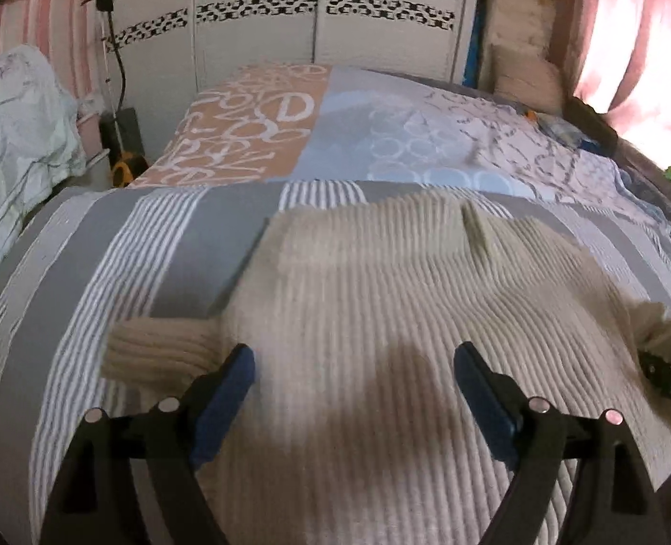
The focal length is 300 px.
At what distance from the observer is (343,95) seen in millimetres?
1019

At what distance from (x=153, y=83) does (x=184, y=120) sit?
4.751ft

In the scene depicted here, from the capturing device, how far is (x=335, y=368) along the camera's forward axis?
0.135 meters

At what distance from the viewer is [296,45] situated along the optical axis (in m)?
1.629

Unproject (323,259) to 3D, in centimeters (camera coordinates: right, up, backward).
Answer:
(-0.9, 0.9, -20.2)

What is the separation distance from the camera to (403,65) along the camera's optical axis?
1.705m

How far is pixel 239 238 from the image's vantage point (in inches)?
9.93

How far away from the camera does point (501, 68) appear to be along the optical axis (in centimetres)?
155.9

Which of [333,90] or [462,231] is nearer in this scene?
[462,231]

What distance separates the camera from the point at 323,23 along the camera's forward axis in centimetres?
149.0

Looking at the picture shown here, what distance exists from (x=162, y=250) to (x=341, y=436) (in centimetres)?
22.2

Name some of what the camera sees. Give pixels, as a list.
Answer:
- cream sweater (399, 313)

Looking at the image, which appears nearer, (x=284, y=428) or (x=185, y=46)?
(x=284, y=428)

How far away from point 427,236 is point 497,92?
2.244 meters

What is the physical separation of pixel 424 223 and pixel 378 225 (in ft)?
0.129

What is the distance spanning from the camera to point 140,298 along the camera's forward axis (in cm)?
19.8

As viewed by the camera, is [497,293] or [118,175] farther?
[118,175]

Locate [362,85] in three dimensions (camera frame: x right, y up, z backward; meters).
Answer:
(0.111, 0.846, -1.140)
